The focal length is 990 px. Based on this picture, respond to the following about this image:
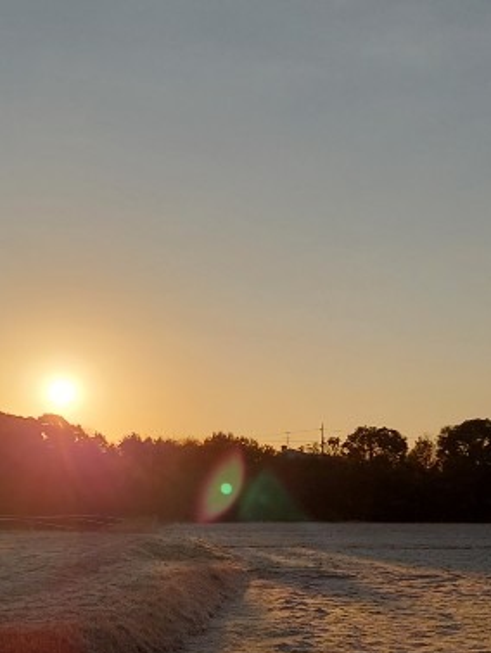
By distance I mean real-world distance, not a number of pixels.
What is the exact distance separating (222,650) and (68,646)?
361 centimetres

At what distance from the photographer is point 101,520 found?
56611 millimetres

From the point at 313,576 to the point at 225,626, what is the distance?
1136 cm

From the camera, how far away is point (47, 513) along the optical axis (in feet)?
194

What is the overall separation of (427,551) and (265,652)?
2719 centimetres

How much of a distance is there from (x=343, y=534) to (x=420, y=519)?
20652 millimetres

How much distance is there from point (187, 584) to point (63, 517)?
34330 millimetres

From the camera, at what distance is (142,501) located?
220 ft

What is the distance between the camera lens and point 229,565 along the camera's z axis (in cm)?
3265

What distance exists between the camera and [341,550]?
1702 inches

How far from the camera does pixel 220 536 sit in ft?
164

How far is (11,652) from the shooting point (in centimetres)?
1417

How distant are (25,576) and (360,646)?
30.9ft

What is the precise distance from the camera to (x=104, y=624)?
16.3m

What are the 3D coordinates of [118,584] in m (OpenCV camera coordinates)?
(-2.90, 5.96, 22.01)

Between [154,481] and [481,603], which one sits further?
[154,481]

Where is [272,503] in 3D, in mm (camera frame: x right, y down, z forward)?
(2014, 13658, 74646)

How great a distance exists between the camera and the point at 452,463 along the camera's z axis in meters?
77.4

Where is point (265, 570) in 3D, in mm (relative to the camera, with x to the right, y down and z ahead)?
(671, 8290, 32742)
